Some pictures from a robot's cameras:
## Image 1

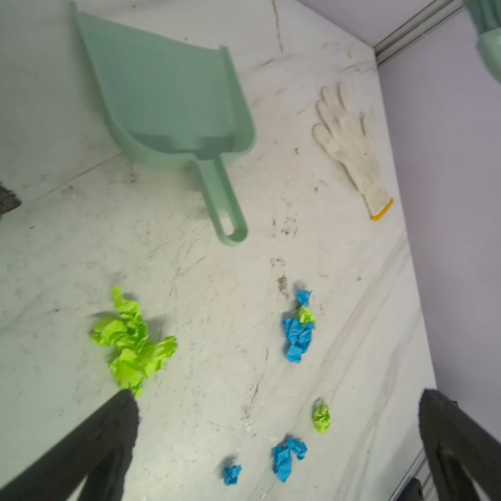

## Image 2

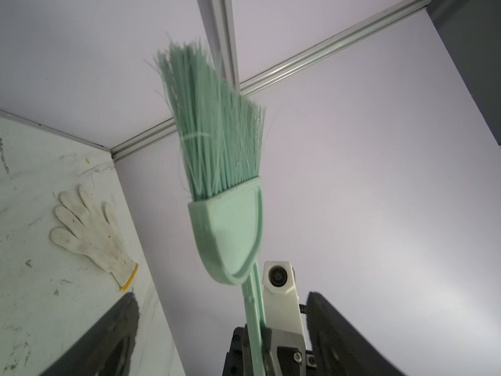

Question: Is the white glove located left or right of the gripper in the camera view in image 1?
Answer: right

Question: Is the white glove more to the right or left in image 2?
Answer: left

